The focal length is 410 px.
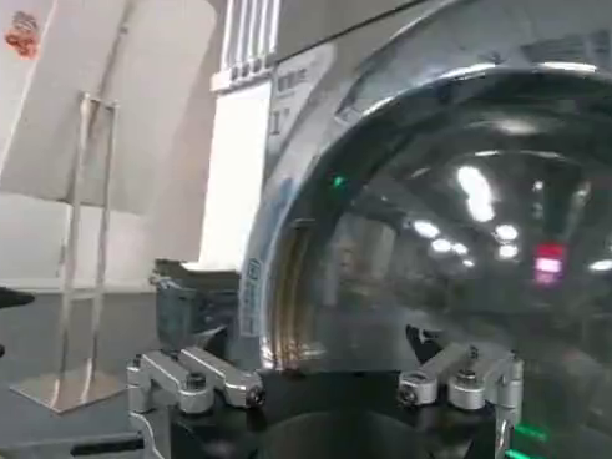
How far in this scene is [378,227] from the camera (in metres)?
0.447

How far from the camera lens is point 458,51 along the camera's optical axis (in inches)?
13.62

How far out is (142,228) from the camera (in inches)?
115.84

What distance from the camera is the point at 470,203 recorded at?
37.0 cm

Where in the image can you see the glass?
(495, 238)

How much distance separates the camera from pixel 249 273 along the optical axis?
0.513 m

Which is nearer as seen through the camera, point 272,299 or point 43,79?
point 272,299

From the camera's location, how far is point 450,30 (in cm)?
35.5

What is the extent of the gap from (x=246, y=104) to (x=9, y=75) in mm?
1720

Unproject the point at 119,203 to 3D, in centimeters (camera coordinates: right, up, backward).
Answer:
(-68.7, 9.3, -150.3)

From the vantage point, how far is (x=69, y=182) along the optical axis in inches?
53.34

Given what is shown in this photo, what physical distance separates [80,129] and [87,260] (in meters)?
1.756

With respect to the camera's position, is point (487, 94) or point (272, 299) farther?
point (272, 299)

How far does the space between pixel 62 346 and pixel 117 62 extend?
94.7 cm

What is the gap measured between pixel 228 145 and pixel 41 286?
5.605 feet

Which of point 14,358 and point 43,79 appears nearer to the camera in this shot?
point 43,79

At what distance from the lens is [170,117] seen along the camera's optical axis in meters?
1.568

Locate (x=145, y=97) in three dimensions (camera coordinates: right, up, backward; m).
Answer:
(-0.573, 0.467, -1.465)
